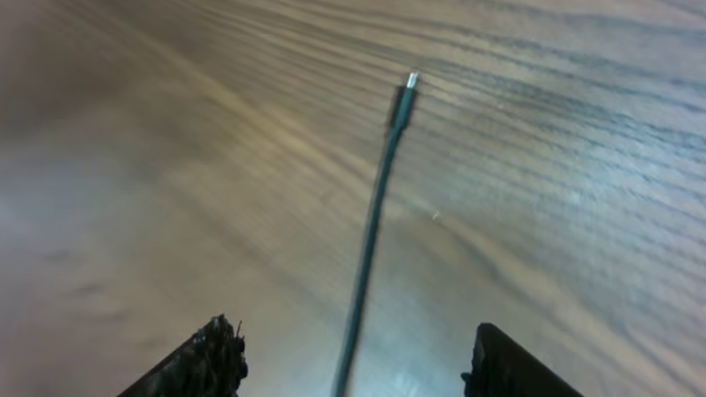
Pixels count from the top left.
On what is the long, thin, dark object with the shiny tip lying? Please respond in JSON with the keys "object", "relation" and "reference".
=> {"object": "long, thin, dark object with a shiny tip", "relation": "on", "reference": "brown surface with wood grain"}
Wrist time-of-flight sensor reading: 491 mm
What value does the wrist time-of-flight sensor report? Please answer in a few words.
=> It reports 491 mm.
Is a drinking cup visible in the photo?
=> No, there is no drinking cup visible in the photo.
I'm wondering how far pixel (512, 273) is from the spot at pixel (368, 256).
=> Approx. 0.071 m
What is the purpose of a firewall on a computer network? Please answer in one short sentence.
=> A firewall filters network traffic to block unauthorised access.
How far away does the spot at pixel (368, 256) sit from the point where this was shot?
=> Approx. 0.224 m
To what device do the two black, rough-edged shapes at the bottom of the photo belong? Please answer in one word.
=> Gripper
